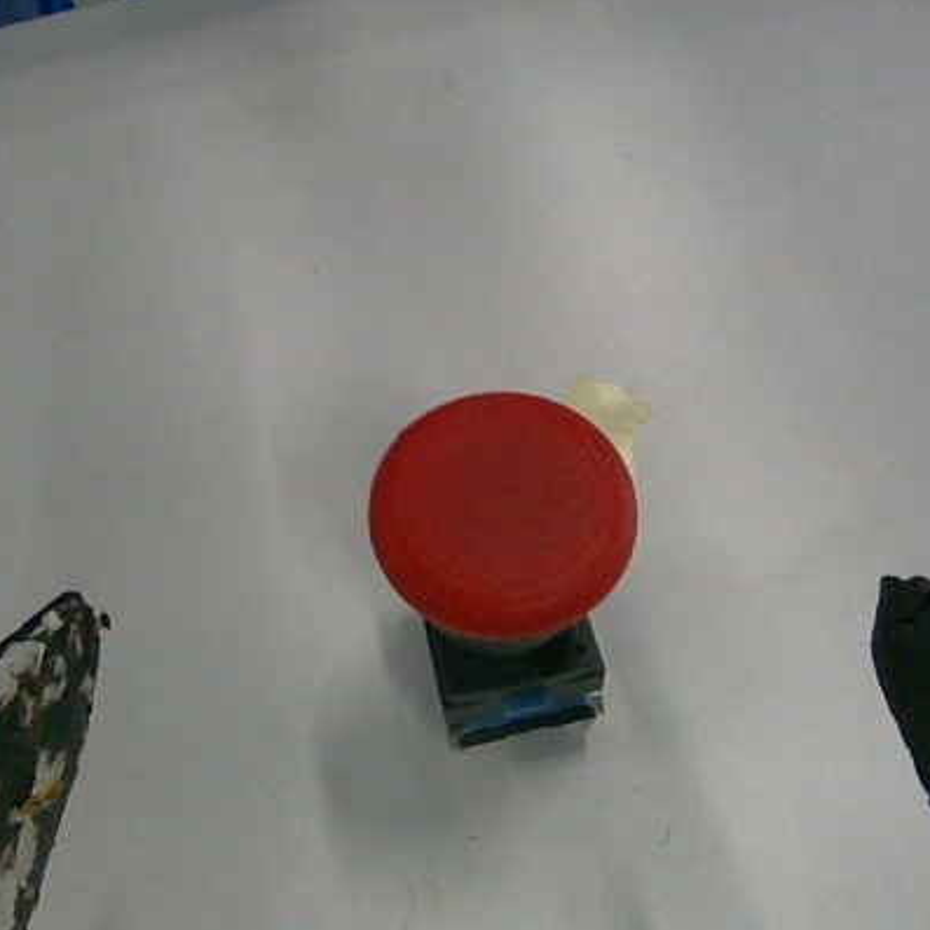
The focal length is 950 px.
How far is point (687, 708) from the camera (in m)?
0.180
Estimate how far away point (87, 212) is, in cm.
28.5
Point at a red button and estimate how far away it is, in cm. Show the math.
Position in the image: (500, 504)
Opposite edges: (371, 516), (638, 516)
Apparent span = 638 − 371 = 267 px
Real span ≈ 3.7 cm
Distance from the camera = focal length × real span ÷ apparent span = 950 × 3.7 ÷ 267 = 13.2 cm
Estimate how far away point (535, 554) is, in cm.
12.6
